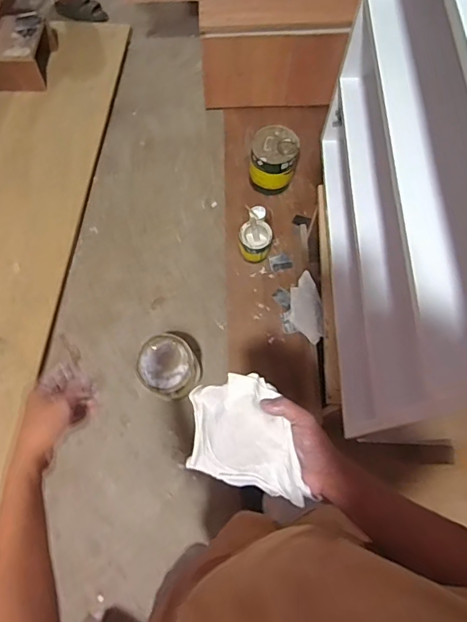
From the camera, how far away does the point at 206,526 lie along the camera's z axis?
138.5cm

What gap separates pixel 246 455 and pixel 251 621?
240 millimetres

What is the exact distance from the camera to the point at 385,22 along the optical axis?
0.678 metres

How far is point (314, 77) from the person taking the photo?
1628 mm

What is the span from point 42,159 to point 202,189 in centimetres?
64.2

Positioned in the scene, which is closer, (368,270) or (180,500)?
(368,270)

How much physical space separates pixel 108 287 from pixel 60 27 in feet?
4.389

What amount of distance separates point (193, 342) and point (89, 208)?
2.122ft

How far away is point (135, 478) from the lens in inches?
56.64

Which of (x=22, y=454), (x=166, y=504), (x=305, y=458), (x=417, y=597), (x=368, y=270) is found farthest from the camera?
(x=166, y=504)

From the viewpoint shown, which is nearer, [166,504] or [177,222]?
[166,504]

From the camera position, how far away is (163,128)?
181.5 centimetres

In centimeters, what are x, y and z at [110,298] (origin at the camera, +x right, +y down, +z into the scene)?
(-43.1, -4.9, 157.5)

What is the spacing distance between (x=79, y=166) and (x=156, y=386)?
947 millimetres

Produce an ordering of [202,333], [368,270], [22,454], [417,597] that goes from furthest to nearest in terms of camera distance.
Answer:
[202,333] > [368,270] > [22,454] > [417,597]

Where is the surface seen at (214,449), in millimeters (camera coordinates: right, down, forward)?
(-27, 172, 612)

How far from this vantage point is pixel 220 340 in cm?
155.7

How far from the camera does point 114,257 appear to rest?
5.319 feet

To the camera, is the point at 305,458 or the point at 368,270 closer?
the point at 305,458

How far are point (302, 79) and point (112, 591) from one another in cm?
176.3

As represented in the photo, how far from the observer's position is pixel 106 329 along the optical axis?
1.544m

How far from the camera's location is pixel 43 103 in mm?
1773

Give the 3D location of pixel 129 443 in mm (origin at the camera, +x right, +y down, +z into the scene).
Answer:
(-328, 401, 1463)
